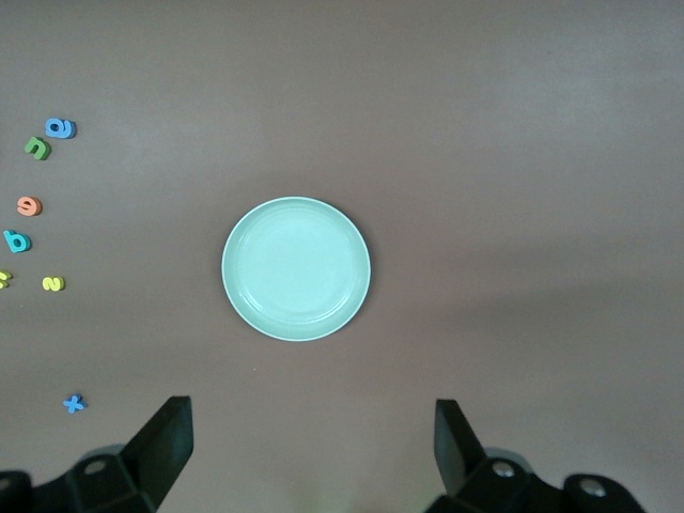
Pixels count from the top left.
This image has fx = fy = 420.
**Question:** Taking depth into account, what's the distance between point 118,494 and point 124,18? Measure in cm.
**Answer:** 59.8

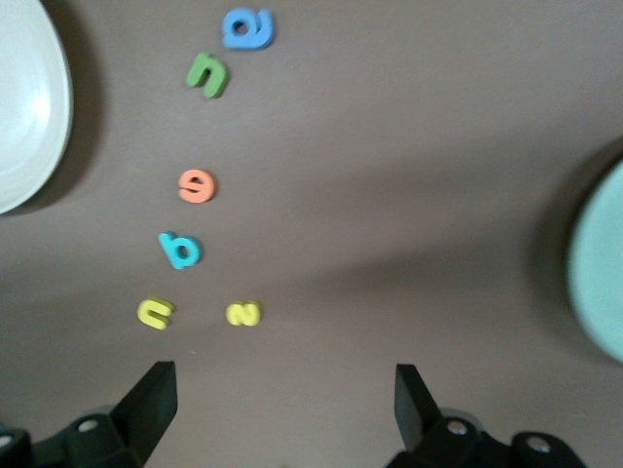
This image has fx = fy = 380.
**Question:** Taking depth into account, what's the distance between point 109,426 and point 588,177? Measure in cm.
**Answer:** 32.7

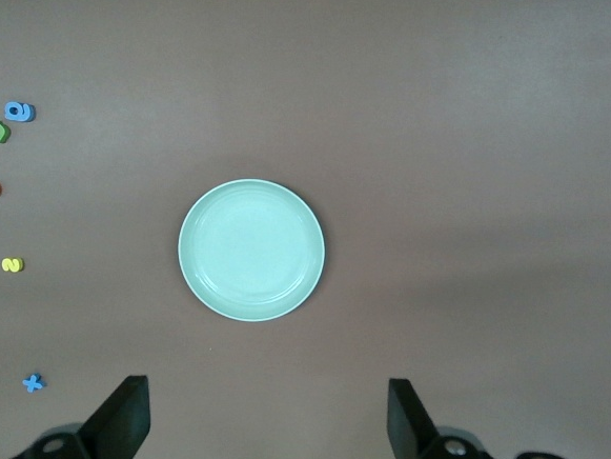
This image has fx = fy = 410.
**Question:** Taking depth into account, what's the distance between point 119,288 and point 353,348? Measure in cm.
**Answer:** 35.7

